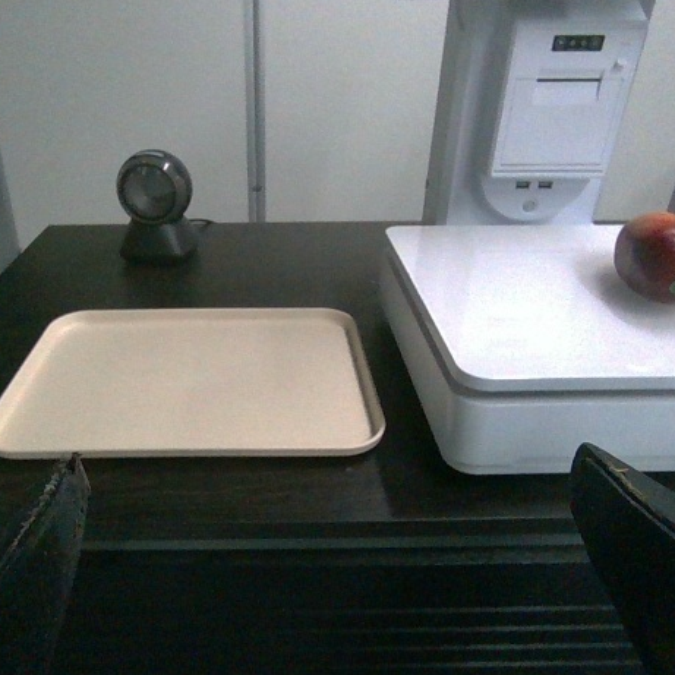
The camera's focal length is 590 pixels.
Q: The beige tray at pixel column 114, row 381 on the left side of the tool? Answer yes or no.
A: yes
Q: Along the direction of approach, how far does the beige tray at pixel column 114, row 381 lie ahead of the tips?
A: 353 millimeters
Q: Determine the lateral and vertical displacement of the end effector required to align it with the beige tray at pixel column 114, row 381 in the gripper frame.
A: left: 142 millimeters, down: 214 millimeters
